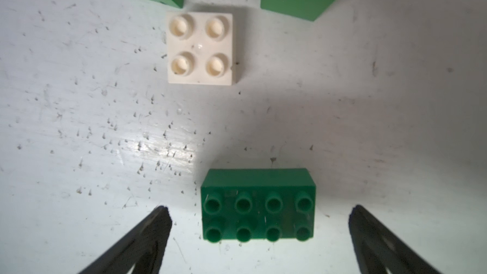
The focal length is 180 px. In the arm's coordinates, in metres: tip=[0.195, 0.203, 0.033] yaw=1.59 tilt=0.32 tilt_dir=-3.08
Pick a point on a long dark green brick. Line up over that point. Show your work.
Long dark green brick: pixel (258, 205)
Spot straight below the gripper: (261, 209)
Offset right in the picture ~ -0.002 m
Offset up in the picture ~ 0.001 m
Picture right, in the arm's axes = (cos(yaw), sin(yaw)) = (cos(1.59), sin(1.59)) = (-0.019, 1.000)
Picture up, in the arm's axes = (-sin(yaw), cos(yaw)) = (-1.000, -0.019)
Move = offset right * picture right + offset up * picture up = -0.002 * (-0.019, 1.000) + 0.001 * (-1.000, -0.019) = (-0.001, -0.002) m
New position = tip + move = (0.195, 0.203) + (-0.001, -0.002) = (0.194, 0.201) m
Distance to move = sqrt((-0.001)**2 + (-0.002)**2) = 0.002 m
Already lined up (within 0.02 m)? 0.002 < 0.02, so yes
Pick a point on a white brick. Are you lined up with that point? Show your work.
White brick: pixel (201, 48)
Spot straight below the gripper: (261, 209)
Offset right in the picture ~ -0.029 m
Offset up in the picture ~ 0.079 m
Picture right, in the arm's axes = (cos(yaw), sin(yaw)) = (cos(1.59), sin(1.59)) = (-0.019, 1.000)
Picture up, in the arm's axes = (-sin(yaw), cos(yaw)) = (-1.000, -0.019)
Move = offset right * picture right + offset up * picture up = -0.029 * (-0.019, 1.000) + 0.079 * (-1.000, -0.019) = (-0.078, -0.031) m
New position = tip + move = (0.195, 0.203) + (-0.078, -0.031) = (0.117, 0.172) m
Distance to move = sqrt((-0.078)**2 + (-0.031)**2) = 0.084 m
Lined up (within 0.02 m)? 0.084 >= 0.02, so no
